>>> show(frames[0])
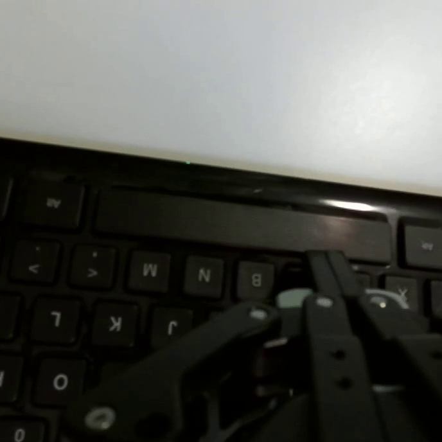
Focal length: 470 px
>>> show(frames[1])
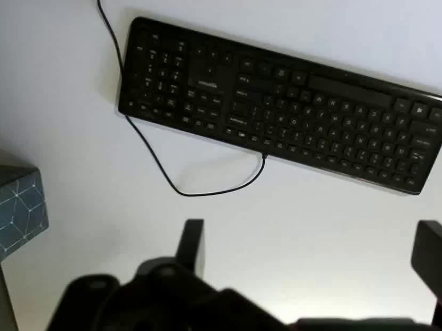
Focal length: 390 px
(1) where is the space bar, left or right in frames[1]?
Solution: right
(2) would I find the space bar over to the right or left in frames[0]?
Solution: left
